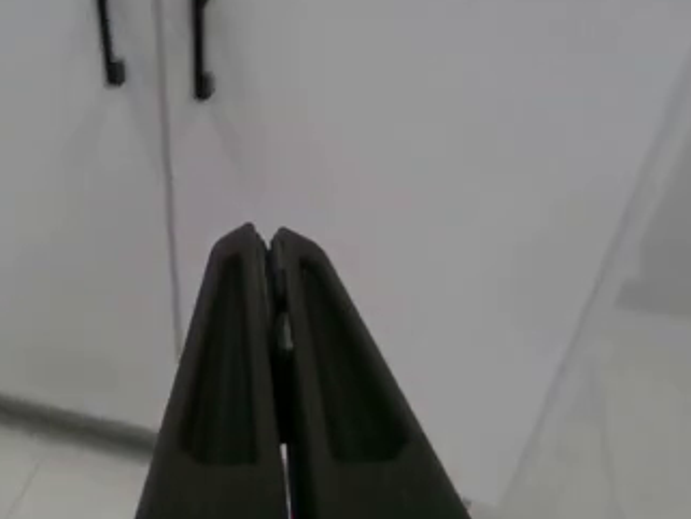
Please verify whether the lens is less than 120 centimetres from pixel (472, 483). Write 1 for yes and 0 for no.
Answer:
1
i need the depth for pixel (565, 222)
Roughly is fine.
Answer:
About 59 centimetres.
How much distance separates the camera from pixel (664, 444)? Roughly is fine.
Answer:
About 104 centimetres.
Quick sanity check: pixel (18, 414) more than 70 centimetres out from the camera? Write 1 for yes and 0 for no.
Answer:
1
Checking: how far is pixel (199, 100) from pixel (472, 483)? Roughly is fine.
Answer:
About 51 centimetres.
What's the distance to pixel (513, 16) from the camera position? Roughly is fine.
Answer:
About 51 centimetres.
